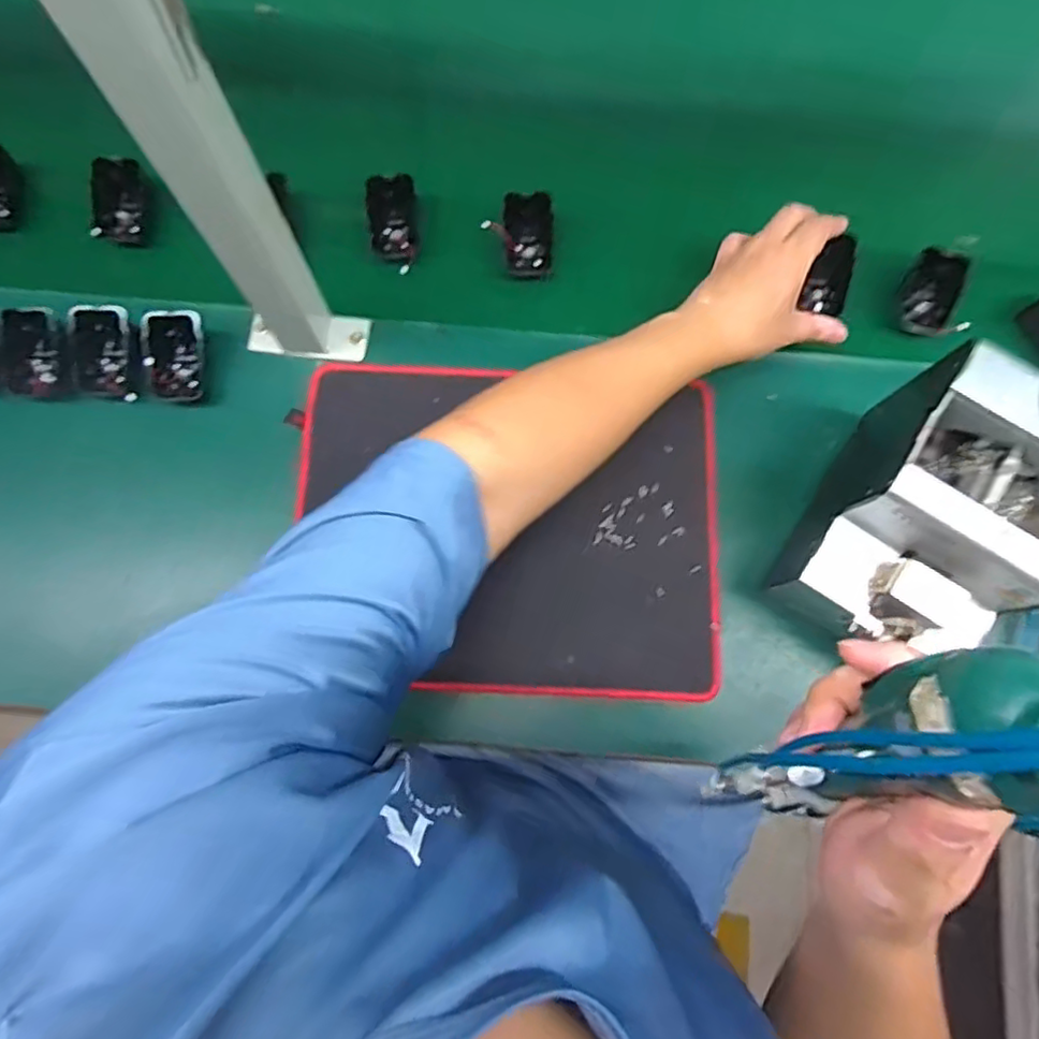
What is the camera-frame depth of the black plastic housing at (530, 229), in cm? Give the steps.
Edge pixels: (526, 194), (531, 279)
Actual span across the view ≈ 7.8 cm
Apparent span = sqrt((531 - 526)^2 + (279 - 194)^2) = 85 px
Focal length ≈ 660 px
Distance = focal length * actual span / apparent span = 660 * 7.8 / 85 = 60.6 cm
